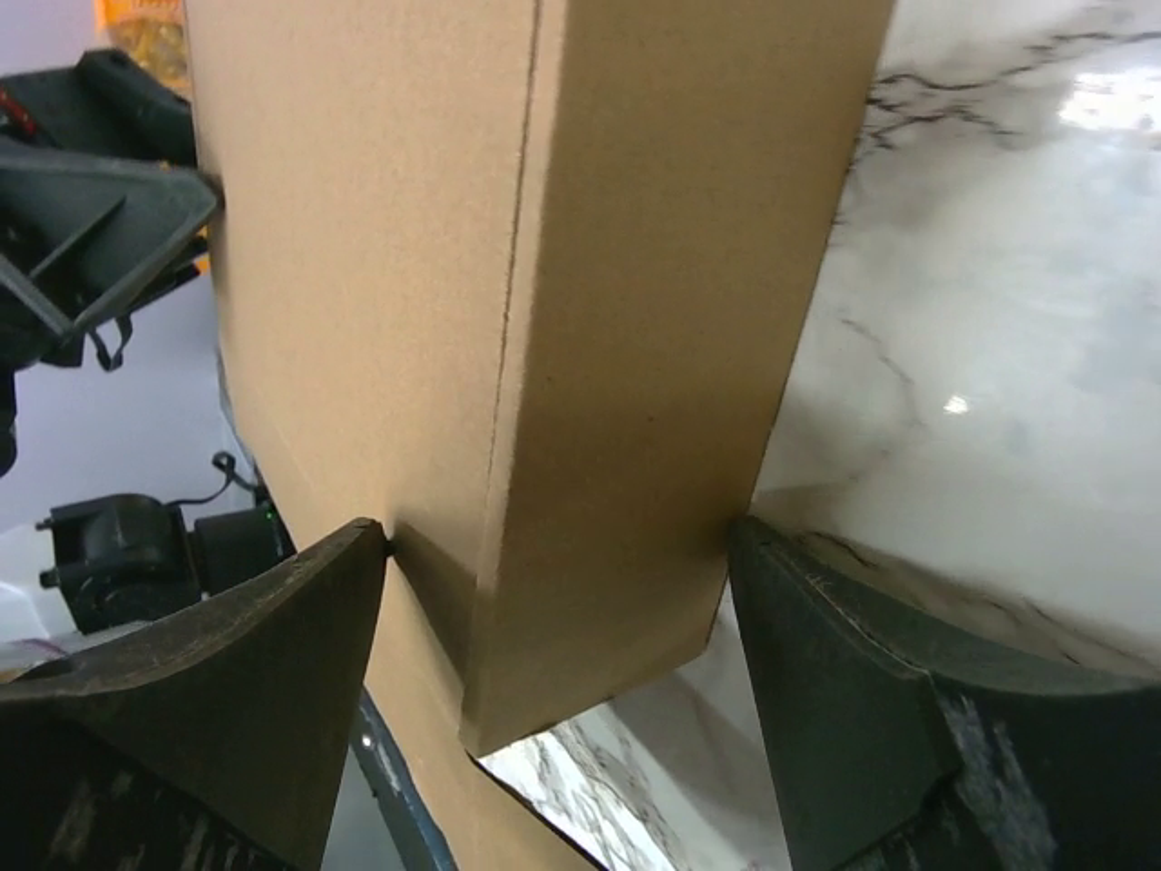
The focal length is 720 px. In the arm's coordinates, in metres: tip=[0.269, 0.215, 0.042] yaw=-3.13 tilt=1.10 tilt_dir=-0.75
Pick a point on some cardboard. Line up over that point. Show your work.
Cardboard: at (517, 244)
Going straight down, the gripper lands at: (556, 533)
Offset right in the picture ~ 0.038 m (measured parallel to the ground, though from here the point appears left of the landing spot)
Offset up in the picture ~ 0.055 m
Picture right, in the arm's axes = (cos(yaw), sin(yaw)) = (cos(-3.13), sin(-3.13)) = (-1.000, -0.012)
Picture up, in the arm's axes = (-sin(yaw), cos(yaw)) = (0.012, -1.000)
Move = offset right * picture right + offset up * picture up = 0.038 * (-1.000, -0.012) + 0.055 * (0.012, -1.000) = (-0.037, -0.055) m
New position = tip + move = (0.269, 0.215) + (-0.037, -0.055) = (0.232, 0.160) m
Distance to move = sqrt((-0.037)**2 + (-0.055)**2) = 0.066 m
Lined up before moving (within 0.02 m)? 0.066 >= 0.02, so no
